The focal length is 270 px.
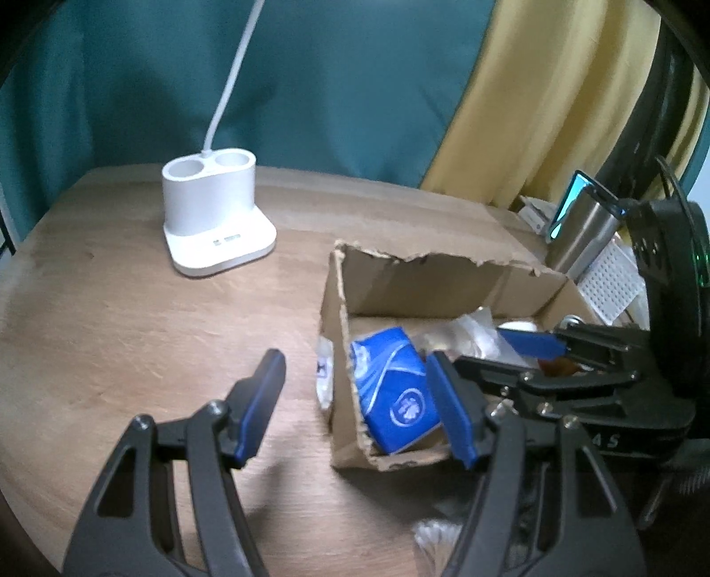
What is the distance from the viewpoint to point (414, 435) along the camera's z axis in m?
0.14

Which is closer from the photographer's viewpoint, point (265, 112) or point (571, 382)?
point (571, 382)

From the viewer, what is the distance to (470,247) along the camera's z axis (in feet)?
1.15

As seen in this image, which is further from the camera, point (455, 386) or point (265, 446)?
point (265, 446)

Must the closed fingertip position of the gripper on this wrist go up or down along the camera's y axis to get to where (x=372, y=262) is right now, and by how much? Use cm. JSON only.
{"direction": "up", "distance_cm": 5.1}

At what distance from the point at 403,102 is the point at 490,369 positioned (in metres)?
0.36

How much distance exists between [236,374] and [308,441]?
0.06 metres

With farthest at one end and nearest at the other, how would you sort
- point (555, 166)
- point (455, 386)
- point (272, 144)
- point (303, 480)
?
point (555, 166)
point (272, 144)
point (303, 480)
point (455, 386)

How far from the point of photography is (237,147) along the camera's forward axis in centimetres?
33.9

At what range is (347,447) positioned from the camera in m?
0.11

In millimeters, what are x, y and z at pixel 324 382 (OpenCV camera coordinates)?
(-16, 52, 141)

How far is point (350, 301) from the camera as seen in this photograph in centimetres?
19.7

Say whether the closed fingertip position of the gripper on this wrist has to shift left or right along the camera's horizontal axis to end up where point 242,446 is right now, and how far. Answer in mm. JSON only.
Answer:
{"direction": "left", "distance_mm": 32}

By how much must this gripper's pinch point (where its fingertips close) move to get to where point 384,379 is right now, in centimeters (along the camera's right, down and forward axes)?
(1.8, 2.1, 2.5)

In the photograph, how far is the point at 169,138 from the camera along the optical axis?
291 mm

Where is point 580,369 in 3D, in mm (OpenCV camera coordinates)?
(184, 66, 155)

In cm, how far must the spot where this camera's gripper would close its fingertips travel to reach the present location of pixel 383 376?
3.7

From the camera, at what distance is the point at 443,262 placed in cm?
18.6

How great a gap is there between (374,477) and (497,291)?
0.18 m

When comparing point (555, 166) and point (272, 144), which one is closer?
point (272, 144)

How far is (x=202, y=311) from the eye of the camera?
18.3 cm

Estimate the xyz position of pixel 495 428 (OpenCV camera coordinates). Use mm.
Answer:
(41, 41, 64)

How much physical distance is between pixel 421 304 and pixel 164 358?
0.20 meters

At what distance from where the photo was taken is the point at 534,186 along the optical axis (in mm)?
514

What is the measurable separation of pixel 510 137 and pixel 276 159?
0.39 m

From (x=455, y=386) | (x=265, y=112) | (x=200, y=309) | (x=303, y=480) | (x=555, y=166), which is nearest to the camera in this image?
(x=455, y=386)

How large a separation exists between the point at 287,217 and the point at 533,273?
0.26 m
